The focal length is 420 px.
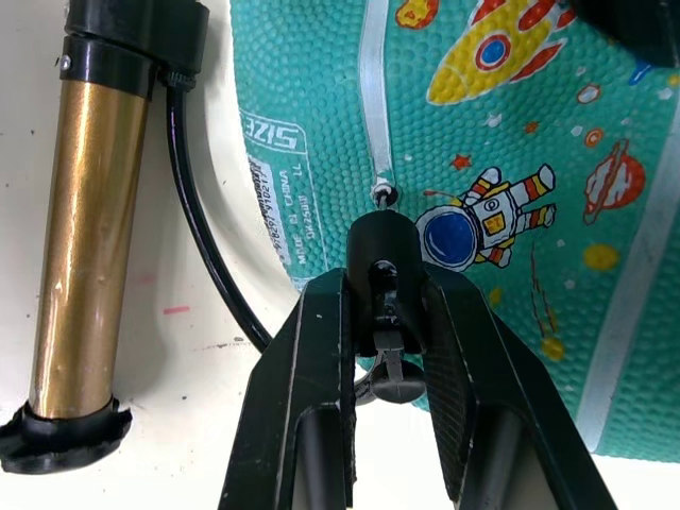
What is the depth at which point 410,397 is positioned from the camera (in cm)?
9.0

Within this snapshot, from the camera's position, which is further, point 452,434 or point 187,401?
point 187,401

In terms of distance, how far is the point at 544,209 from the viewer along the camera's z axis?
0.10 metres

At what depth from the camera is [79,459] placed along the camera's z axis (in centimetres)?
16.1

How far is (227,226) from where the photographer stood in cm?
17.8

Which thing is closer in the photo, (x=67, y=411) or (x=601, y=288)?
(x=601, y=288)

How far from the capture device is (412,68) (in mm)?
93

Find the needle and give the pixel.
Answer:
[380,196]

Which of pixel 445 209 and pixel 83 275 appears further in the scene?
pixel 83 275

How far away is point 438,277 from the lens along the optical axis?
0.09 meters

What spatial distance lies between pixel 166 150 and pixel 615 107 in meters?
0.15

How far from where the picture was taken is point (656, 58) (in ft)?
0.26

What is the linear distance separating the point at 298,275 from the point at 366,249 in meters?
0.04

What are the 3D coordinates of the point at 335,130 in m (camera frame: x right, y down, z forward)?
(-0.002, -0.030, 0.102)

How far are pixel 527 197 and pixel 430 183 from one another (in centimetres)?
2.3

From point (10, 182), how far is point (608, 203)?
0.671 ft

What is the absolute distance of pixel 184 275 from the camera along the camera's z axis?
18.0 cm

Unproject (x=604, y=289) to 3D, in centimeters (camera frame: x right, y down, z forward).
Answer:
(5.5, 0.8, 8.7)
